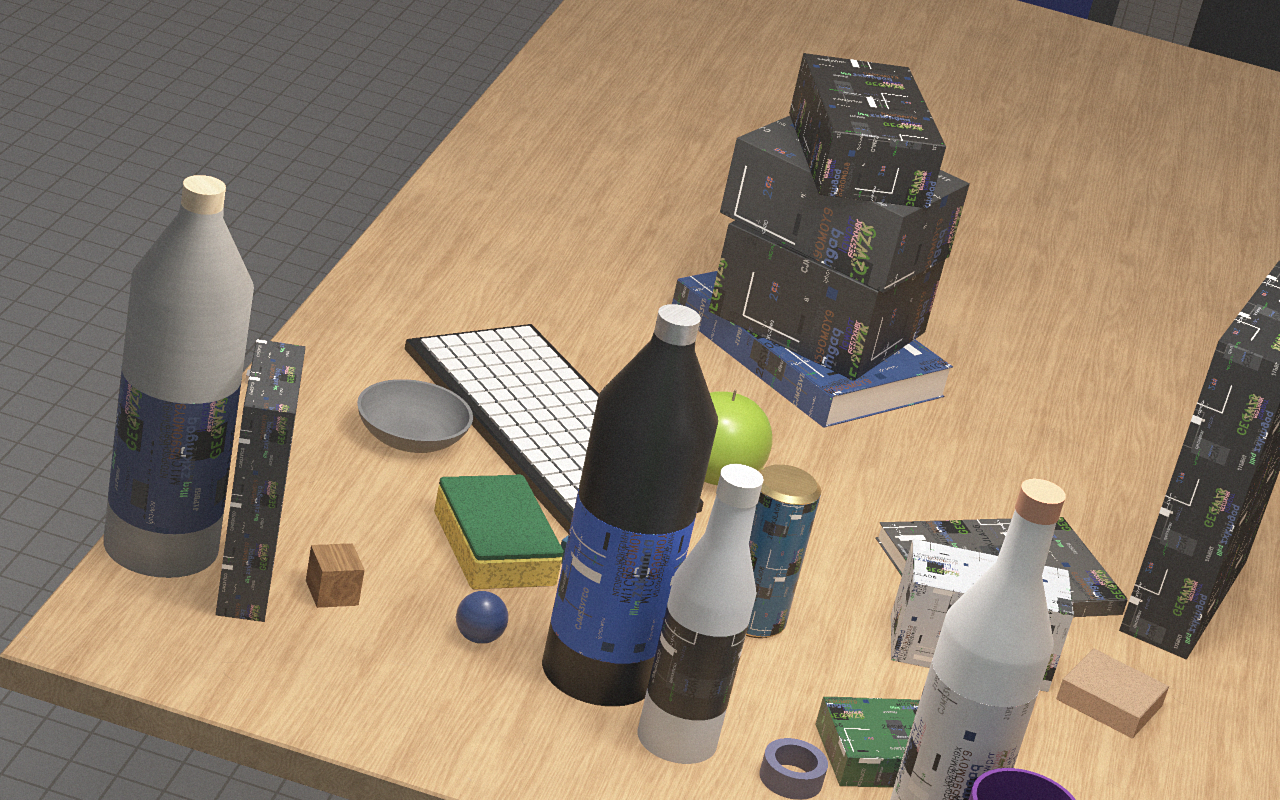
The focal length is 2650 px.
Q1. Next: depth of pixel (643, 196) minus depth of the sponge seen at (498, 531).
A1. approximately 65 cm

Q2. what depth is pixel (441, 585) at
A2. approximately 207 cm

Q3. Please report the distance between the lens and pixel (777, 420).
A3. approximately 239 cm

Q4. Estimate the distance that separates the sponge seen at (498, 531) and the box seen at (865, 737).
A4. approximately 34 cm

Q5. How far back from the lens is the box seen at (865, 737)?
A5. approximately 195 cm

Q6. Is pixel (193, 52) more in the foreground than pixel (1113, 45)? Reply YES or NO.
A6. NO

